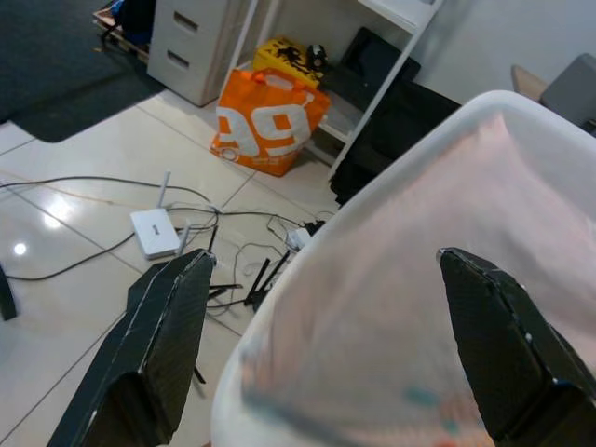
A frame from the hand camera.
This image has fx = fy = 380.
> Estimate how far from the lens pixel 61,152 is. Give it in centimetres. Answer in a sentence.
The camera is separated from pixel 61,152 by 112.8 cm.
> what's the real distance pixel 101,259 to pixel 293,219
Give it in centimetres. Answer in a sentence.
The Euclidean distance from pixel 101,259 to pixel 293,219 measures 61.6 cm.
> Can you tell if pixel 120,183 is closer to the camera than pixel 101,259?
No
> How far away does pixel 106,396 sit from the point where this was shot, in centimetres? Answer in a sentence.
The z-distance from the camera to pixel 106,396 is 6.3 cm.
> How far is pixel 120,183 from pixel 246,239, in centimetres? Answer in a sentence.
The straight-line distance between pixel 120,183 and pixel 246,239 is 41.2 cm.
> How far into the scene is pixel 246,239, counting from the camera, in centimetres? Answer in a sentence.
The scene depth at pixel 246,239 is 119.4 cm.
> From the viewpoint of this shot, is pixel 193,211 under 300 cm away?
Yes
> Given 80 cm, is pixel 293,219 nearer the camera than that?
No
